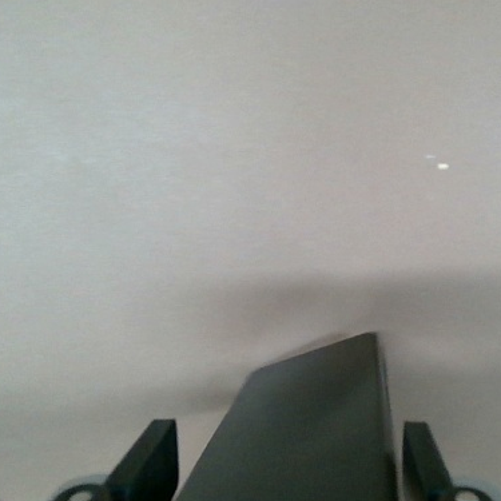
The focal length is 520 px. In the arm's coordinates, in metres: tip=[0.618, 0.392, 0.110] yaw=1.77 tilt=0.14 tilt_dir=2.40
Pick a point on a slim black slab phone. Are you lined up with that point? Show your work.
Slim black slab phone: at (298, 450)
Going straight down, the gripper lands at: (284, 382)
Error right in the picture ~ 0.002 m
Error up in the picture ~ -0.010 m
Picture right, in the arm's axes = (cos(yaw), sin(yaw)) = (cos(1.77), sin(1.77)) = (-0.198, 0.980)
Picture up, in the arm's axes = (-sin(yaw), cos(yaw)) = (-0.980, -0.198)
Move = error right * picture right + error up * picture up = 0.002 * (-0.198, 0.980) + (-0.010) * (-0.980, -0.198) = (0.009, 0.004) m
Goal = tip + move = (0.618, 0.392) + (0.009, 0.004) = (0.627, 0.396) m
Length of the move = sqrt(0.009**2 + 0.004**2) = 0.010 m
Lined up (within 0.02 m)? 0.010 < 0.02, so yes
